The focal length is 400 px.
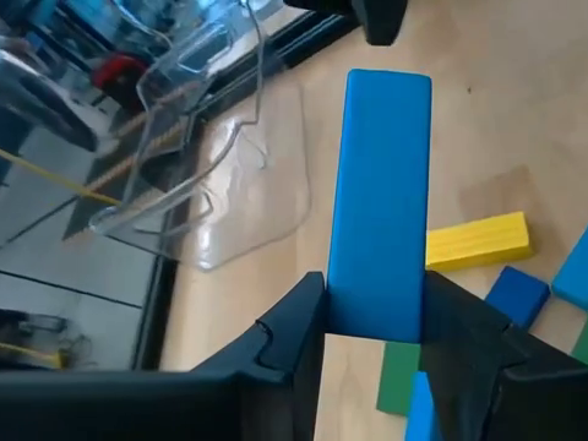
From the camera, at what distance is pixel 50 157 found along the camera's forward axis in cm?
452.8

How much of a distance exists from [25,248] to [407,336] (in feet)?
13.687

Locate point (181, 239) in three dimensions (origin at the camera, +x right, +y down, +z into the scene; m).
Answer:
(-0.107, 0.018, 0.396)

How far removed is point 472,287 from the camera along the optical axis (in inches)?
9.16

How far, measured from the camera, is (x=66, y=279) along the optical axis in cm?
274.4

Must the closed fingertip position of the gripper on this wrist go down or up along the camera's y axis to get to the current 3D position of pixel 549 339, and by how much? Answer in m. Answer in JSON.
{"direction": "down", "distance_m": 0.043}

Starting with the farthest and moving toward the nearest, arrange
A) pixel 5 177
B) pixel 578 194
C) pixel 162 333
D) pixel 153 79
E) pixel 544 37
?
pixel 5 177, pixel 153 79, pixel 162 333, pixel 544 37, pixel 578 194

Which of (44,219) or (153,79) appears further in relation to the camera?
(44,219)

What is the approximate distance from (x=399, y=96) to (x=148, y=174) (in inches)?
18.24

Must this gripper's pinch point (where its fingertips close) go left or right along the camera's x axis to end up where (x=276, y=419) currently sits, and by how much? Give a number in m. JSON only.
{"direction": "left", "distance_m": 0.024}

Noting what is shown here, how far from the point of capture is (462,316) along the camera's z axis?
2.87 inches

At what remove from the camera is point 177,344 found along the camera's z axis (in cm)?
37.8

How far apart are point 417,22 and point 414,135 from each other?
1.179ft

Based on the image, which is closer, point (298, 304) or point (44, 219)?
point (298, 304)

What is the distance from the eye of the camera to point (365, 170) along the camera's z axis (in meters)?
0.103

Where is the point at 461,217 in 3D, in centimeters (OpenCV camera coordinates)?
(11.4, -0.2, 26.0)

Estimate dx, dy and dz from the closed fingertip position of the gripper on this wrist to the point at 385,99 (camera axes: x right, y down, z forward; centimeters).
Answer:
(0.4, -5.4, 0.1)

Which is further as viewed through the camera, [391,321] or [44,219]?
[44,219]

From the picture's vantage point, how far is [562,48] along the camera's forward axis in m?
0.274

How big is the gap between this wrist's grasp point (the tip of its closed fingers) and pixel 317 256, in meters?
0.217

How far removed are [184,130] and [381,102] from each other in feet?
1.611

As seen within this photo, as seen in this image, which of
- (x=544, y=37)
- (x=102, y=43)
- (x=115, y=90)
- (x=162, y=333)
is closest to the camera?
(x=544, y=37)

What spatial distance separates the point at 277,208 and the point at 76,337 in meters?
2.304

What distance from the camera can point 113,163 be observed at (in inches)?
129.04

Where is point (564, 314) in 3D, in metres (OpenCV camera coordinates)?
(0.143, 0.050, 0.195)

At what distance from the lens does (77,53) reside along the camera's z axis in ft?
12.222

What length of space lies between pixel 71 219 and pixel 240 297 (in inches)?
131.92
